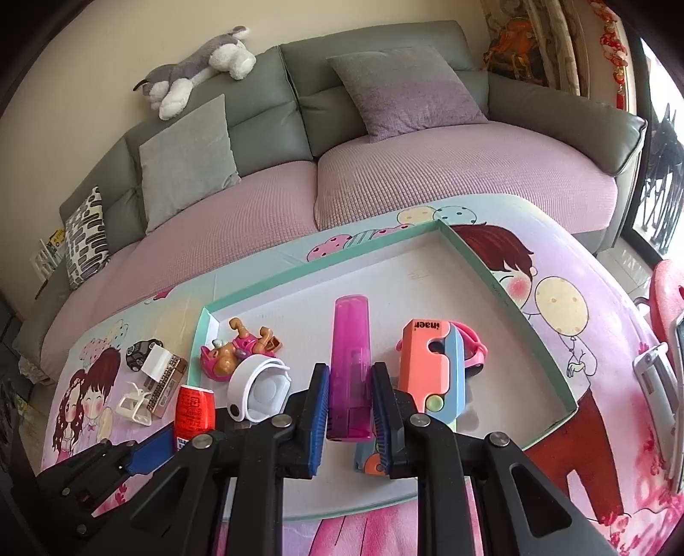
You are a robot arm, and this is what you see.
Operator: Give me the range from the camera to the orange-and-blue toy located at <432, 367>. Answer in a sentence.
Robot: I'd estimate 5.9 inches.
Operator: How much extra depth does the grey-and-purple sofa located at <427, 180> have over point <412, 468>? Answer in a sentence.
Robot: It's 13.8 inches farther away.
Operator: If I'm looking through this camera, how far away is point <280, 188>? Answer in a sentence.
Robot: The camera is 23.3 inches from point <280, 188>.
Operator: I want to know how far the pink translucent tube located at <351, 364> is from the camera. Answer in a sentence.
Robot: The depth is 4.8 inches.
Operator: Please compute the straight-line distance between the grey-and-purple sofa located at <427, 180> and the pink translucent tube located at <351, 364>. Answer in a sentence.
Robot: I'd say 16.1 inches.
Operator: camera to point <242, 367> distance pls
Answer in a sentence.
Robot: It's roughly 7.3 inches from the lens.
